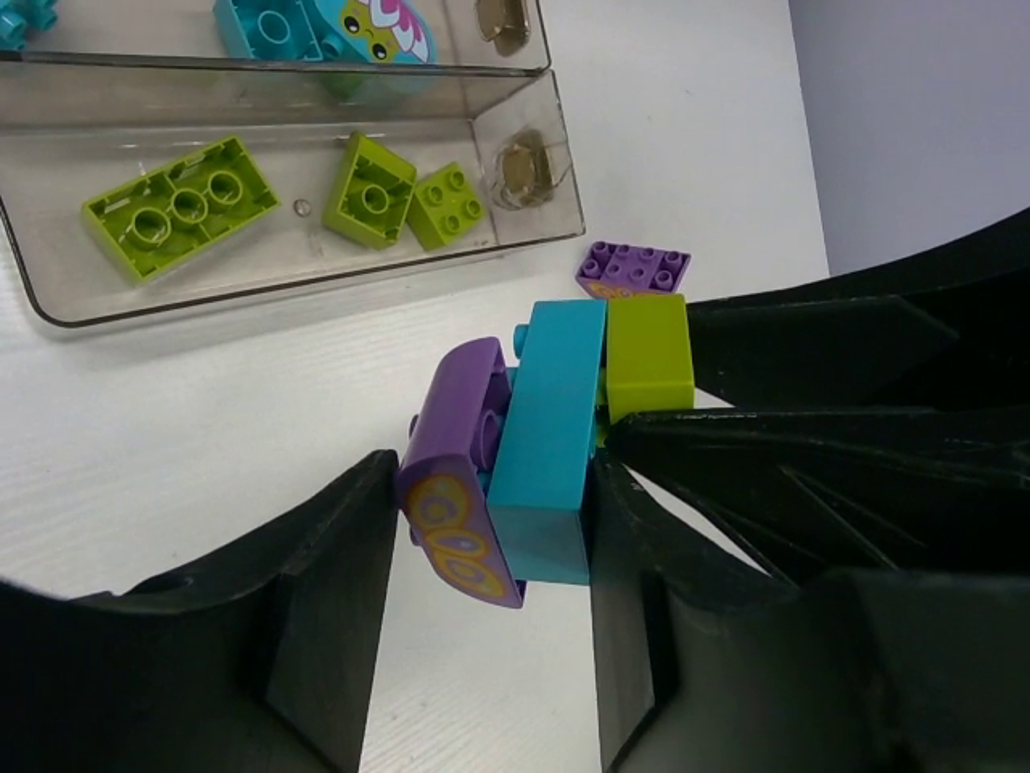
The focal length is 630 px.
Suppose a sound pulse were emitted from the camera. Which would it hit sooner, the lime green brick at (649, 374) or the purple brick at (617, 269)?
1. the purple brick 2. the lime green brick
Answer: 2.
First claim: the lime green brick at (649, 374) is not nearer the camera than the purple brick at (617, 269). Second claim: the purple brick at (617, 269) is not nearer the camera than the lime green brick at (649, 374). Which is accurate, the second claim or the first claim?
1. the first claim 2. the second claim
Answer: 2.
